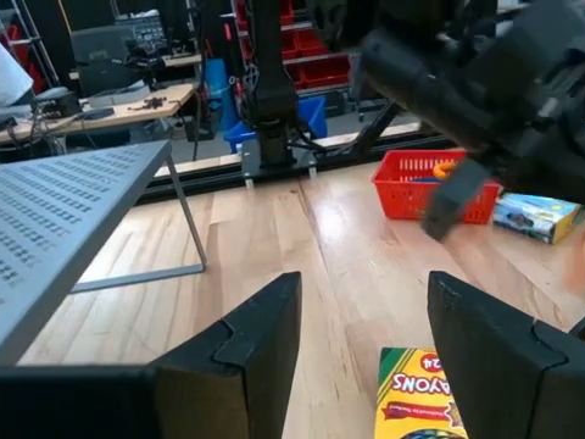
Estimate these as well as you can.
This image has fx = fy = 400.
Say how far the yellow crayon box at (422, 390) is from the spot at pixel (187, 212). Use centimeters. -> Around 30.4 cm.
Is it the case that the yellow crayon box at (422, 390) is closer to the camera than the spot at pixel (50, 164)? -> Yes.
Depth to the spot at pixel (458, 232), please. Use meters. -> Around 0.454 m.
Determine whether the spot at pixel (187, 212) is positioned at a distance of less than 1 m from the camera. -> Yes.
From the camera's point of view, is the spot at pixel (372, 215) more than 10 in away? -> Yes.
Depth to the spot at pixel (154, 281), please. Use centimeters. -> Around 47.8 cm.
